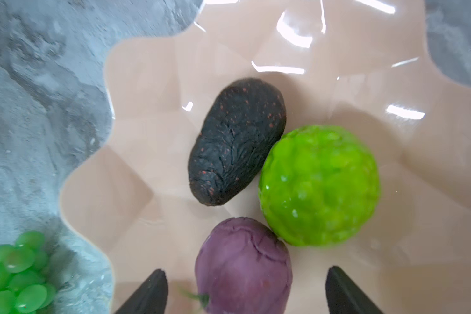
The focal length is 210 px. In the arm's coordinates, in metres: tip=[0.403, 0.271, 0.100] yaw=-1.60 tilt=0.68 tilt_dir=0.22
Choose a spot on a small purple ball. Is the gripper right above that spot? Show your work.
Small purple ball: pixel (243, 262)
Spot straight below the gripper: (246, 271)
Error right in the picture ~ -0.001 m
Error up in the picture ~ 0.003 m
Picture right, in the arm's axes = (cos(yaw), sin(yaw)) = (cos(-1.60), sin(-1.60)) = (-0.029, -1.000)
Picture up, in the arm's axes = (-sin(yaw), cos(yaw)) = (1.000, -0.029)
Move = error right * picture right + error up * picture up = -0.001 * (-0.029, -1.000) + 0.003 * (1.000, -0.029) = (0.003, 0.001) m
New position = tip + move = (0.403, 0.271) + (0.003, 0.001) = (0.406, 0.272) m
Distance to move = sqrt(0.003**2 + 0.001**2) = 0.003 m
Lined up (within 0.02 m)? 0.003 < 0.02, so yes
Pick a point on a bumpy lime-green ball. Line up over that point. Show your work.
Bumpy lime-green ball: pixel (319, 182)
Spot straight below the gripper: (246, 271)
Error right in the picture ~ 0.037 m
Error up in the picture ~ 0.039 m
Picture right, in the arm's axes = (cos(yaw), sin(yaw)) = (cos(-1.60), sin(-1.60)) = (-0.029, -1.000)
Picture up, in the arm's axes = (-sin(yaw), cos(yaw)) = (1.000, -0.029)
Move = error right * picture right + error up * picture up = 0.037 * (-0.029, -1.000) + 0.039 * (1.000, -0.029) = (0.038, -0.038) m
New position = tip + move = (0.403, 0.271) + (0.038, -0.038) = (0.441, 0.233) m
Distance to move = sqrt(0.038**2 + (-0.038)**2) = 0.054 m
Already lined up (within 0.02 m)? 0.054 >= 0.02, so no
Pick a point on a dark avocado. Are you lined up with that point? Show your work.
Dark avocado: pixel (245, 121)
Spot straight below the gripper: (246, 271)
Error right in the picture ~ -0.001 m
Error up in the picture ~ 0.076 m
Picture right, in the arm's axes = (cos(yaw), sin(yaw)) = (cos(-1.60), sin(-1.60)) = (-0.029, -1.000)
Picture up, in the arm's axes = (-sin(yaw), cos(yaw)) = (1.000, -0.029)
Move = error right * picture right + error up * picture up = -0.001 * (-0.029, -1.000) + 0.076 * (1.000, -0.029) = (0.076, -0.001) m
New position = tip + move = (0.403, 0.271) + (0.076, -0.001) = (0.479, 0.270) m
Distance to move = sqrt(0.076**2 + (-0.001)**2) = 0.076 m
Lined up (within 0.02 m)? 0.076 >= 0.02, so no
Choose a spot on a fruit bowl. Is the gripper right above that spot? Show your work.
Fruit bowl: pixel (459, 146)
Spot straight below the gripper: (246, 271)
Error right in the picture ~ 0.113 m
Error up in the picture ~ 0.057 m
Picture right, in the arm's axes = (cos(yaw), sin(yaw)) = (cos(-1.60), sin(-1.60)) = (-0.029, -1.000)
Picture up, in the arm's axes = (-sin(yaw), cos(yaw)) = (1.000, -0.029)
Move = error right * picture right + error up * picture up = 0.113 * (-0.029, -1.000) + 0.057 * (1.000, -0.029) = (0.054, -0.115) m
New position = tip + move = (0.403, 0.271) + (0.054, -0.115) = (0.457, 0.156) m
Distance to move = sqrt(0.054**2 + (-0.115)**2) = 0.127 m
Lined up (within 0.02 m)? 0.127 >= 0.02, so no
